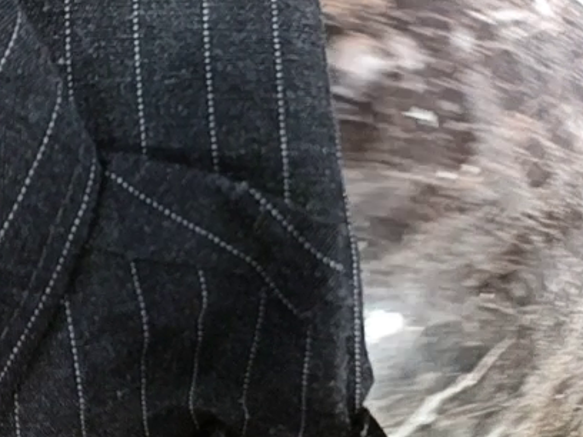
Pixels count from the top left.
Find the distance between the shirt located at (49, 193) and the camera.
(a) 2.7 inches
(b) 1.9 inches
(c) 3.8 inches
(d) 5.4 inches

(a)

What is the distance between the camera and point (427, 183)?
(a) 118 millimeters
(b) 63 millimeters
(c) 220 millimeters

(a)

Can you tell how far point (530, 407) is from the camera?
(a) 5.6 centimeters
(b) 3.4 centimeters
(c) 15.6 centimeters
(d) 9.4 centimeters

(c)

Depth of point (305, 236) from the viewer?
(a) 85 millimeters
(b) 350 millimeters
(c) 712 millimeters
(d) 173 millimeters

(a)

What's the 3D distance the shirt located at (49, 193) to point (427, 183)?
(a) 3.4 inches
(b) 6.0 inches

(a)

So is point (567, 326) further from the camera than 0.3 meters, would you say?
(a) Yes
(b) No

(b)

